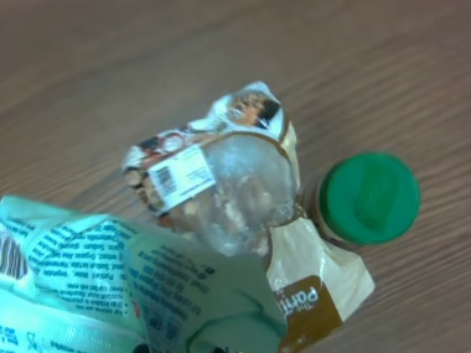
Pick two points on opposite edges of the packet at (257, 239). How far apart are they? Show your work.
Real span ≈ 20.7 cm
Opposite edges: (192, 121), (313, 341)
Span in the image = sqrt((313 - 192)^2 + (341 - 121)^2) = 251 px
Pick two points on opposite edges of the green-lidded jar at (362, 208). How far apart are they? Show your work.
Real span ≈ 6.1 cm
Opposite edges: (362, 154), (362, 243)
Span in the image = 243 - 154 = 89 px
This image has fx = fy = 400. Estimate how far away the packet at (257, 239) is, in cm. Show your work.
Distance from the camera = focal length * real span / span in the image = 400 * 20.7 / 251 = 33.0 cm
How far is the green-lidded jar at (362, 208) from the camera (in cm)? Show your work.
Distance from the camera = focal length * real span / span in the image = 400 * 6.1 / 89 = 27.4 cm
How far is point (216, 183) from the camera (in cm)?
32.2
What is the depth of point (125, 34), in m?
0.37
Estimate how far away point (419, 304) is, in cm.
34.8
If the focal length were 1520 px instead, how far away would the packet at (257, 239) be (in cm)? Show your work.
Distance from the camera = focal length * real span / span in the image = 1520 * 20.7 / 251 = 125.4 cm
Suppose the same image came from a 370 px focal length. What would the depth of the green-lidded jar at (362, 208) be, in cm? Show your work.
Distance from the camera = focal length * real span / span in the image = 370 * 6.1 / 89 = 25.4 cm
